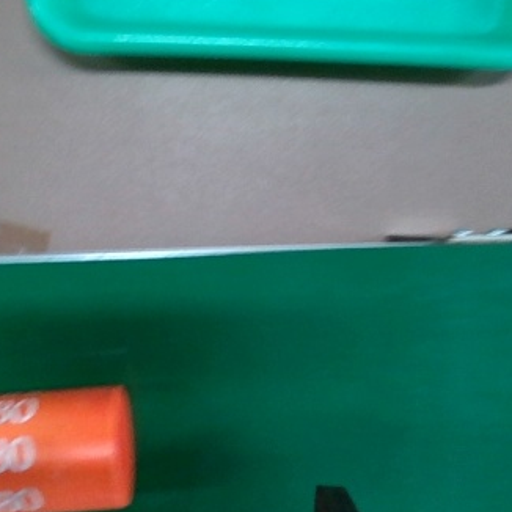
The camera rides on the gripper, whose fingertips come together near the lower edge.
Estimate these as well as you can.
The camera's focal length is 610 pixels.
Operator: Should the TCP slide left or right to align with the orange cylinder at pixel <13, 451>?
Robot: Left, I think.
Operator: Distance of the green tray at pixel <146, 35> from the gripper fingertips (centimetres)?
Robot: Looks like 21.0 cm.
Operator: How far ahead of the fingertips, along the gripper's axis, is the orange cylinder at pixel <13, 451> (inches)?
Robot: 1.4 in forward.
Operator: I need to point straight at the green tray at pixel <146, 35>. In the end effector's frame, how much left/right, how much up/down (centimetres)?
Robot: Move 0.4 cm left and 15.9 cm up.
